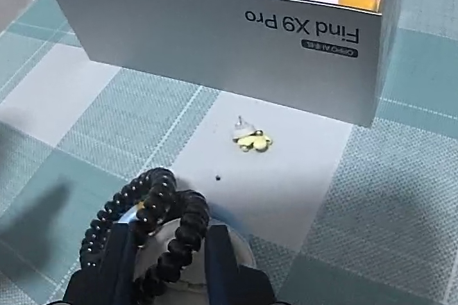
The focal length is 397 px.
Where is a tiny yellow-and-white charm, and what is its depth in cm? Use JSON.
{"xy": [252, 140], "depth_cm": 17.3}
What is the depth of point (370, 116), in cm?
15.8
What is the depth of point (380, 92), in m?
0.167
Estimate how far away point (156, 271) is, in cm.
11.5
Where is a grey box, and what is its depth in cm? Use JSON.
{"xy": [225, 29], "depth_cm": 16.7}
